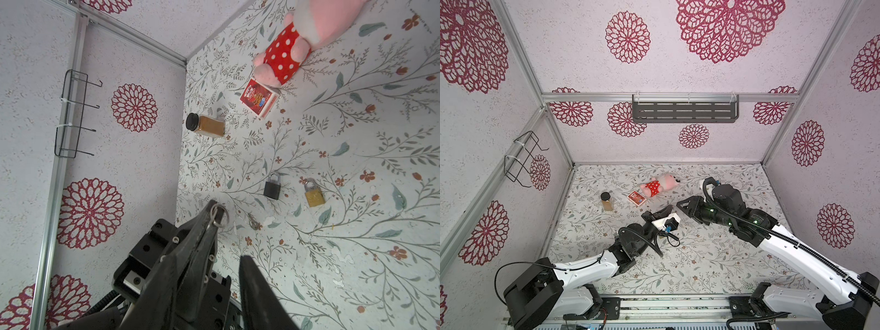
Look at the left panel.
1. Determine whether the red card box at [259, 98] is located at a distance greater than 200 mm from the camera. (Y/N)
Y
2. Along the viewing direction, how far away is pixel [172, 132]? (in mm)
Approximately 776 mm.
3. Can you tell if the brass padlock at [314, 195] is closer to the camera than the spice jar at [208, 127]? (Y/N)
Y
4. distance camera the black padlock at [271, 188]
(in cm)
It's 38.6 cm away.
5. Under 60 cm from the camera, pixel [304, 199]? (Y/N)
Y
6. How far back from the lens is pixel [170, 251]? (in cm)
The camera is 16.6 cm from pixel [170, 251].
